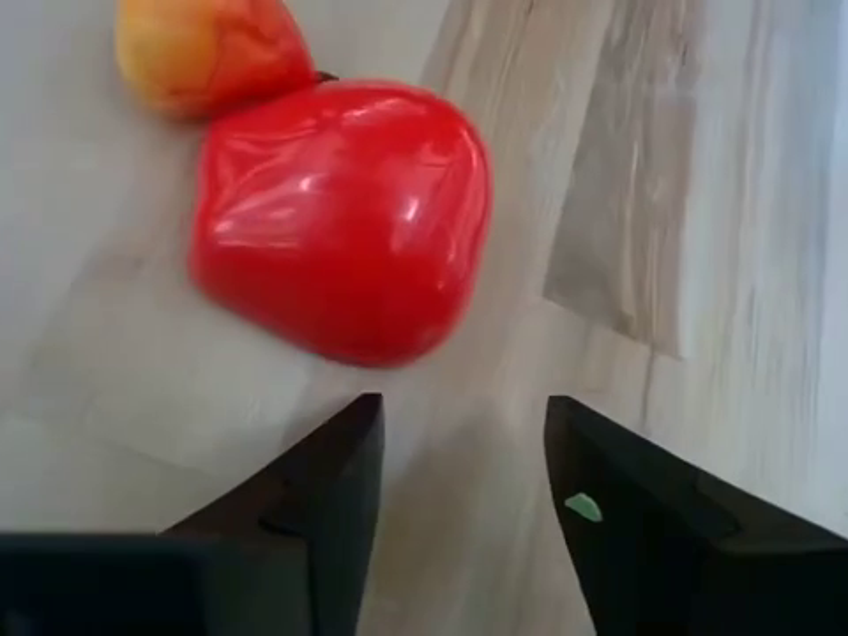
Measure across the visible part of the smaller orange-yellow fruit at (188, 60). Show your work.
True size ≈ 3.3 cm
Edge pixels: (117, 60), (310, 60)
Size in pixels = 310 − 117 = 193 px
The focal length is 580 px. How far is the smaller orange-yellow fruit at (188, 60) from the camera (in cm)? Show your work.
Distance = focal length × true size / size in pixels = 580 × 3.3 / 193 = 9.9 cm
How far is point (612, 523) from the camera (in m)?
0.078
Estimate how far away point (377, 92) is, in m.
0.100
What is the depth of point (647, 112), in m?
0.156
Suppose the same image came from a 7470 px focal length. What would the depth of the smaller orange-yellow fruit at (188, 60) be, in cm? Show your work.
Distance = focal length × true size / size in pixels = 7470 × 3.3 / 193 = 127.7 cm
